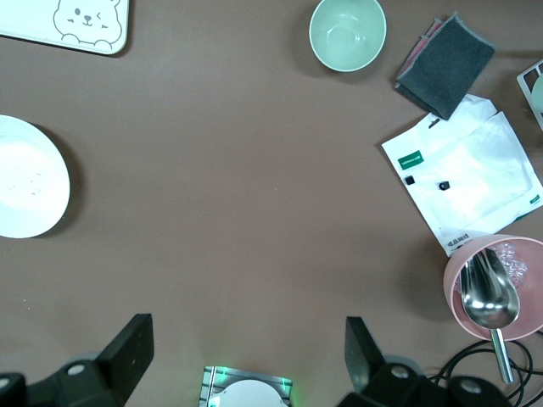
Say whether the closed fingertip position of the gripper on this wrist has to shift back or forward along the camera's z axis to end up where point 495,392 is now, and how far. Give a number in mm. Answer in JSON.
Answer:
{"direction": "back", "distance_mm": 68}

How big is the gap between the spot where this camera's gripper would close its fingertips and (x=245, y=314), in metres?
0.547

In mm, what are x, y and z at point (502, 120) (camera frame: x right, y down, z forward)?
(409, -150, 580)

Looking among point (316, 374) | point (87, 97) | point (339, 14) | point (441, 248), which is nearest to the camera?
point (339, 14)

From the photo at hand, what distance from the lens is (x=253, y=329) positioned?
690 millimetres

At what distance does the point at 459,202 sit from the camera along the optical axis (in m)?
0.615

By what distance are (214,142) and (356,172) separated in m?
0.269

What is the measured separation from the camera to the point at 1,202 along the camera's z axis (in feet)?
2.037

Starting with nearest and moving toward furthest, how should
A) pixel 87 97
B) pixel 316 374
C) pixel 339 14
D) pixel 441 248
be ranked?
1. pixel 339 14
2. pixel 87 97
3. pixel 441 248
4. pixel 316 374

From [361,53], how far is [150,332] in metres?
0.545

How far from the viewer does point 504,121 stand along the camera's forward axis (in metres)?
0.581

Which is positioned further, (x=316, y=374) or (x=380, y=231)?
(x=316, y=374)

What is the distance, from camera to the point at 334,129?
59.4 cm

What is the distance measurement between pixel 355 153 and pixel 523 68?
1.045ft

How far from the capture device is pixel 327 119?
23.21 inches

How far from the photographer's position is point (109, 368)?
0.113 m

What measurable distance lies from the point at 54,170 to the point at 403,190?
2.136ft

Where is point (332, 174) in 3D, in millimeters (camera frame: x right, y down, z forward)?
(109, -57, 612)

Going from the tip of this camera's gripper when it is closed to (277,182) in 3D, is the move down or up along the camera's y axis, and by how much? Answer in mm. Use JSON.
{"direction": "up", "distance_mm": 101}

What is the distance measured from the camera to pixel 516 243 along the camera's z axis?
23.21 inches

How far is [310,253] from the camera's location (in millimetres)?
649

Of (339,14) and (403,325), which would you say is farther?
(403,325)

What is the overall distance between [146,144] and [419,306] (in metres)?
0.628

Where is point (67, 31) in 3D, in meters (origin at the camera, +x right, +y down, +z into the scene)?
(-0.354, -0.297, 0.558)

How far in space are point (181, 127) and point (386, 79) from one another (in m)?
0.375

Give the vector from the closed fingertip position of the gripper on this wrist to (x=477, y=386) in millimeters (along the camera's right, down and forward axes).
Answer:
(70, -7, -69)

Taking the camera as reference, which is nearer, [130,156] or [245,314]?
[130,156]
